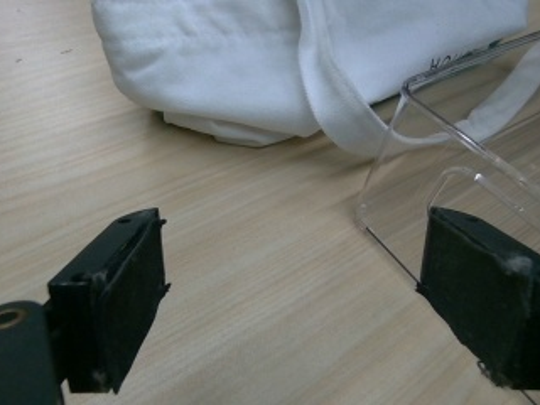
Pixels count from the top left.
Q: Depth check: is pixel [4, 299] in front of pixel [280, 56] from the camera's point of view? Return JSON.
A: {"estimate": true}
Q: Depth check: is pixel [346, 382] in front of pixel [102, 338] from the camera's point of view? Return JSON.
A: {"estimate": false}
Q: Depth check: is pixel [115, 198] in front of pixel [448, 363] from the camera's point of view? Return JSON.
A: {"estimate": false}
Q: Tell me the distance from the camera to pixel [302, 340]. (Unit: inches) Return JSON.
A: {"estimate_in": 6.1}
